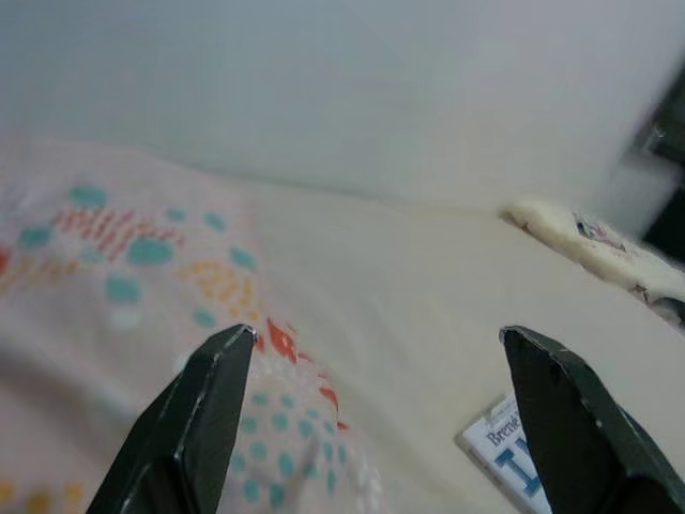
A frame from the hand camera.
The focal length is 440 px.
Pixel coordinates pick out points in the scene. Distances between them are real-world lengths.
How far is it from the spot at (408, 28) over to the spot at (371, 49)? Roughly is fine.
That's roughly 84 mm.
Estimate the distance that separates the spot at (580, 380) and the spot at (573, 228). Roughly is fine.
They're about 1228 mm apart.
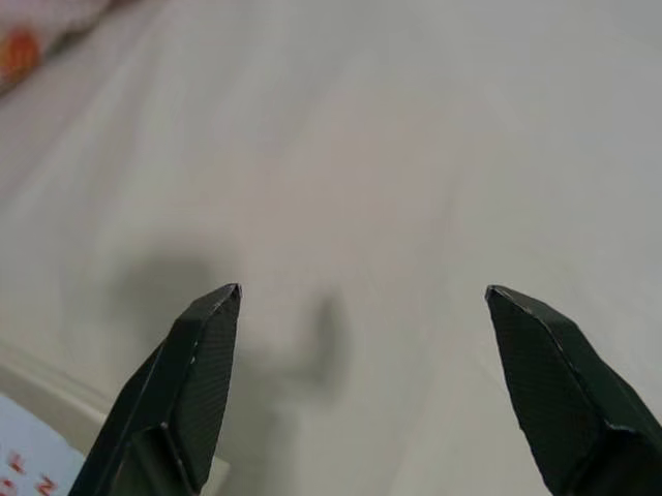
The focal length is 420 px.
How far is it from the spot at (74, 389) over to the spot at (193, 261)? Roughly is fine.
That's roughly 93 mm.
Estimate the distance that separates the spot at (186, 41) and the spot at (138, 30). Roughly is fine.
They're about 44 mm apart.
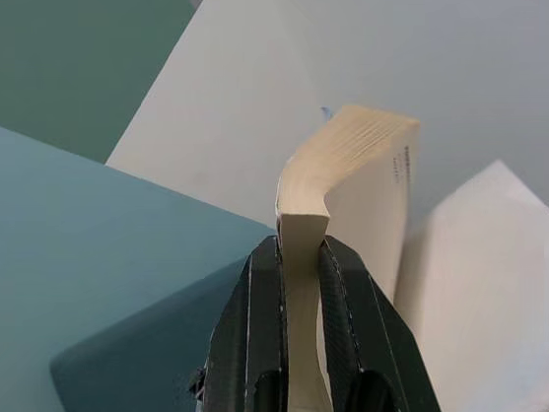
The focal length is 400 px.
How far is it from the spot at (105, 346) over to the spot at (226, 333)? Roughly is fine.
That's roughly 856 mm.
Estimate the distance that separates the spot at (283, 305) and the spot at (48, 221). Roughly is fine.
They're about 868 mm apart.
